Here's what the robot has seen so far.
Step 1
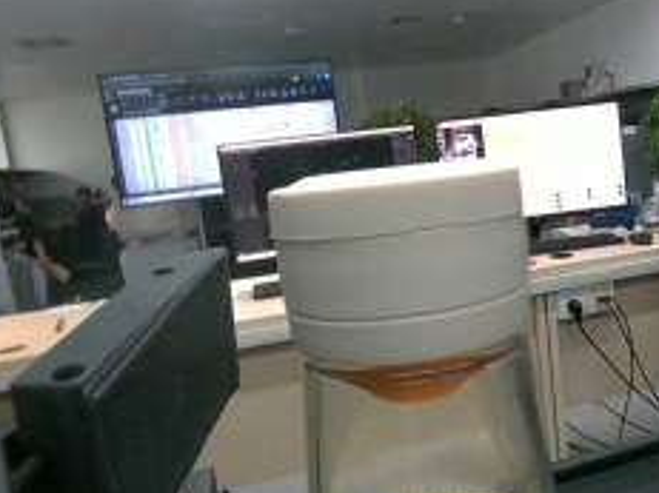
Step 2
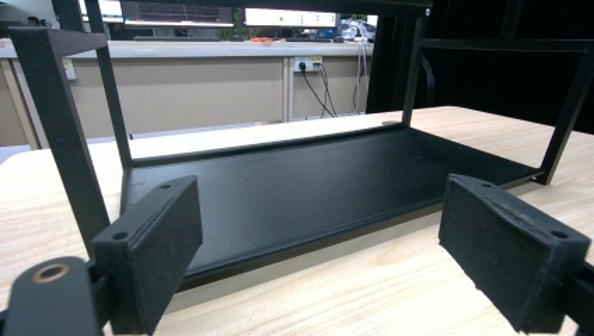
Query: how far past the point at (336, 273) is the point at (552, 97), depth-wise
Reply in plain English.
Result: That's about 75 centimeters.
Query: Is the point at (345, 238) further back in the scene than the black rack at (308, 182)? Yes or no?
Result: No
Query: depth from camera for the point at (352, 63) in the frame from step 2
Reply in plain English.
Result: 164 centimeters from the camera.
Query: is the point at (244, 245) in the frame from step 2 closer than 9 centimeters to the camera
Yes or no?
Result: No
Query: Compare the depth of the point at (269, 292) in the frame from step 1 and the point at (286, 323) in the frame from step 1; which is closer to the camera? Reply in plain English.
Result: I'd say the point at (286, 323) in the frame from step 1.
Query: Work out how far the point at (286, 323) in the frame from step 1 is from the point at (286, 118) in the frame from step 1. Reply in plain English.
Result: About 350 centimeters.
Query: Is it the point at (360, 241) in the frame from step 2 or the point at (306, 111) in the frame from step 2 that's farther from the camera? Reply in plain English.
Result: The point at (306, 111) in the frame from step 2 sits farther back.
